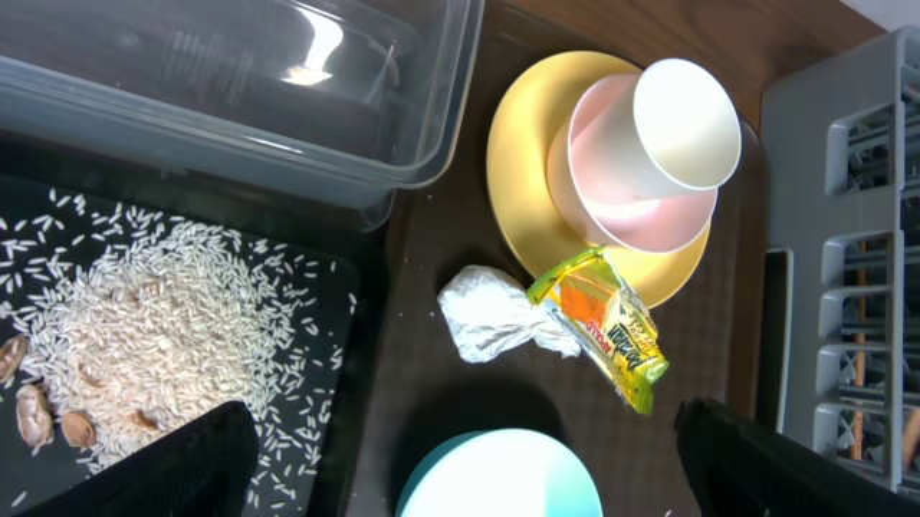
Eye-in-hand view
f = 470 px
Question: vector from the fingertips to the white cup, camera axes (x right, y down, z forward), in mm?
Answer: (108, -94, 163)

Question: Estimate the camera-relative 3D coordinates of the snack wrapper. Units: mm. Axes: x right, y down, z forward.
Answer: (70, 19, 275)

